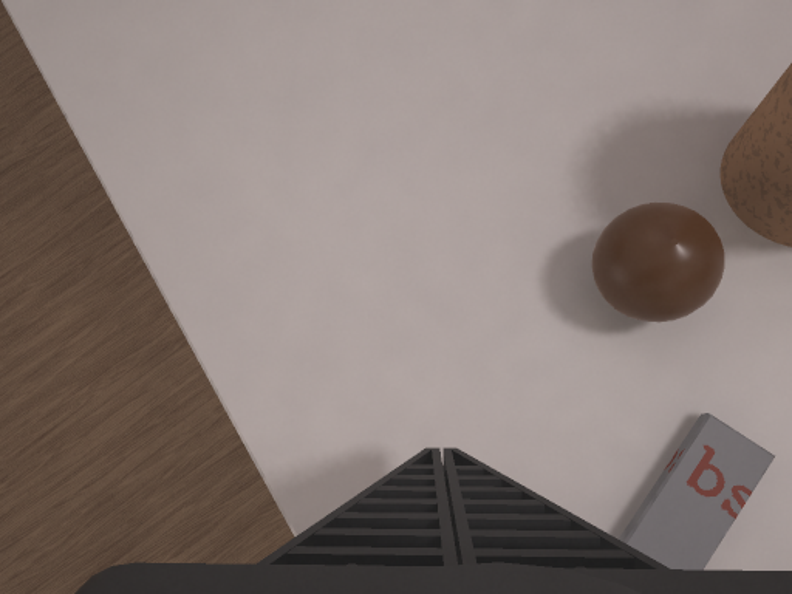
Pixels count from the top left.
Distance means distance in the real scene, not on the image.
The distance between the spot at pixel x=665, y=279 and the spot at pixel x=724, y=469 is 6.5 cm.
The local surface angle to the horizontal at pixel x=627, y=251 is 39 deg.
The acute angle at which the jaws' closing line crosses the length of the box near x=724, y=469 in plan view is 53 deg.
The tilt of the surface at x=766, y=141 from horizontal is 89 deg.
